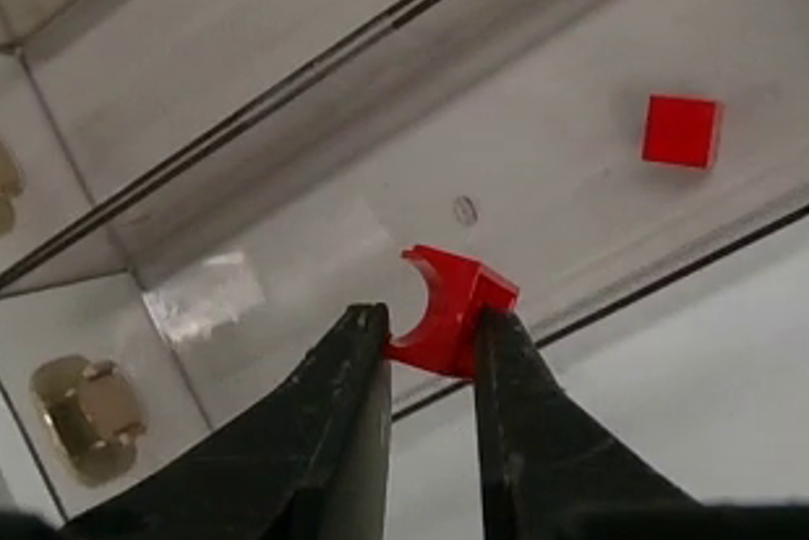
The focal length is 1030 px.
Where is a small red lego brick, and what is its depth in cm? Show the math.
Location: (679, 136)
Endpoints: (645, 125), (720, 136)
Size in the image = √((720 - 645)² + (136 - 125)²) = 76 px
Real size ≈ 1.8 cm
Distance from the camera = focal length · real size / size in the image = 1030 · 1.8 / 76 = 24.4 cm
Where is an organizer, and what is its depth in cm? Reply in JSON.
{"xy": [471, 126], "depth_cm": 27.9}
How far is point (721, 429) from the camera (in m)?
0.265
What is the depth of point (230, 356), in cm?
31.2
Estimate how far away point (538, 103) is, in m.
0.272
